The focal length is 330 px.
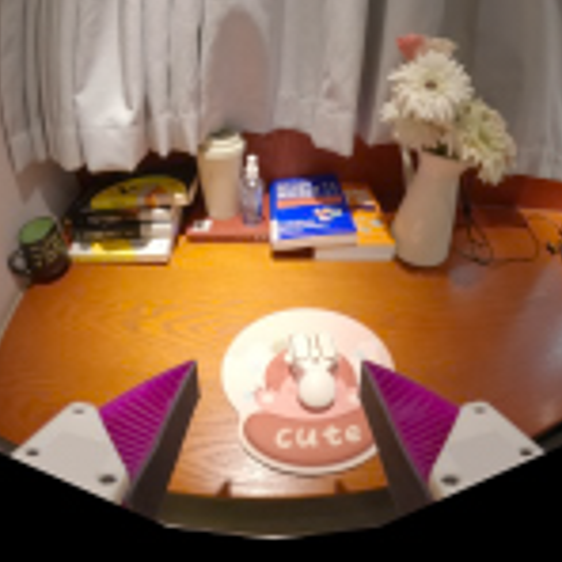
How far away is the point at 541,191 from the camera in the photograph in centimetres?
72.2

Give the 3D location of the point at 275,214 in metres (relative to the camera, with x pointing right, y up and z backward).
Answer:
(-0.010, 0.122, -0.607)

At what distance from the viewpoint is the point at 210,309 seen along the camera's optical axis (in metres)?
0.505

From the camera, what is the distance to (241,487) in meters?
0.319

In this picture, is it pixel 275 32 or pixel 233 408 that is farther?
pixel 275 32

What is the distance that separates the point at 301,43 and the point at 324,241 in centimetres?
35.9

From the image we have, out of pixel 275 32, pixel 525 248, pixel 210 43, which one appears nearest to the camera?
pixel 210 43

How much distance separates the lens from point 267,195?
685mm

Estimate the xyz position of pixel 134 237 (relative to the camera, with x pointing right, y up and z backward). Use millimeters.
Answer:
(-269, 75, -568)

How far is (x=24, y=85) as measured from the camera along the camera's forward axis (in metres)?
0.367

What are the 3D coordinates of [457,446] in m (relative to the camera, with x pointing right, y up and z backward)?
(0.054, -0.053, -0.082)

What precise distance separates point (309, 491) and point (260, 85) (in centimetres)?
59.6

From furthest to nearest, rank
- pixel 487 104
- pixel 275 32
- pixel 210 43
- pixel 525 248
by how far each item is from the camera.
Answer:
pixel 525 248, pixel 487 104, pixel 275 32, pixel 210 43

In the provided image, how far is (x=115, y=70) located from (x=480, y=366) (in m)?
0.691

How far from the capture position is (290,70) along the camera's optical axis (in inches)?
20.36

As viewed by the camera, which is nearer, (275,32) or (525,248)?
(275,32)

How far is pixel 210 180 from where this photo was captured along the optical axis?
0.567 metres

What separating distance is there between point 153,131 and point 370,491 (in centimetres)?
56.7

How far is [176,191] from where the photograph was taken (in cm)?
56.5

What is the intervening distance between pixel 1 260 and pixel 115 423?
0.551m

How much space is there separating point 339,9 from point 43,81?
19.18 inches

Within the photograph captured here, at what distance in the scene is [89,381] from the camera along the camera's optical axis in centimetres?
39.4

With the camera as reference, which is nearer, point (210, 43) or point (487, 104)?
point (210, 43)
